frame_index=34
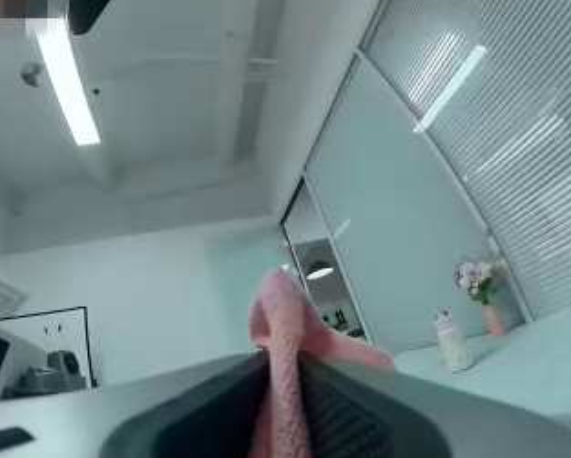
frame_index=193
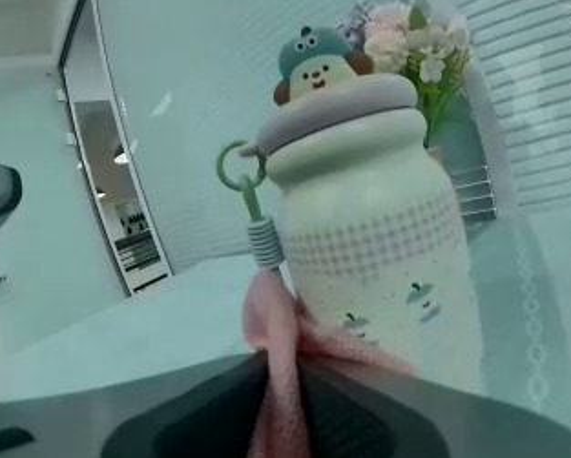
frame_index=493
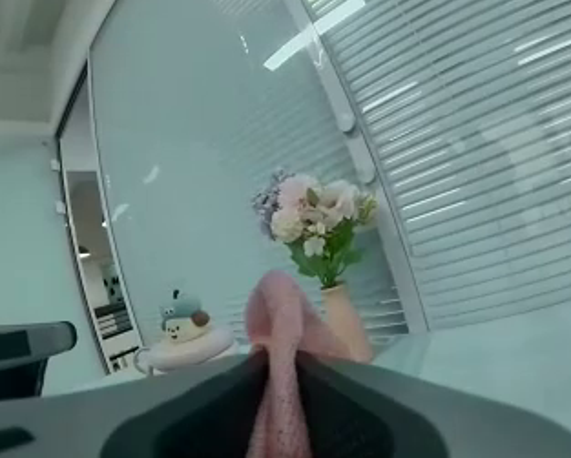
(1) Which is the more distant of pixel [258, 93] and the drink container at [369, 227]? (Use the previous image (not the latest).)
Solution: Pixel [258, 93]
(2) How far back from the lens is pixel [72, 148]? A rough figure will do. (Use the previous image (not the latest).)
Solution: About 5ft
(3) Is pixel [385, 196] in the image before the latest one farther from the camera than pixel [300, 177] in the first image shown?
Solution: No
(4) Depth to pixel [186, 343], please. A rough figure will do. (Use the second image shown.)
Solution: About 1ft
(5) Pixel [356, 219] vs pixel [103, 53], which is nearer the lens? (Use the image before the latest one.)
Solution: Pixel [356, 219]
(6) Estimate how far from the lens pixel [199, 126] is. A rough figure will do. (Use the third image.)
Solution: About 2ft
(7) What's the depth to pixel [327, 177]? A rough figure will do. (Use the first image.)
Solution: About 7ft
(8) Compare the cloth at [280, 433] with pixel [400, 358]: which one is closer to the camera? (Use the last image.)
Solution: The cloth at [280, 433]
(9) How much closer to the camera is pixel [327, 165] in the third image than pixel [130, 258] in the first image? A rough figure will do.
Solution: 7ft
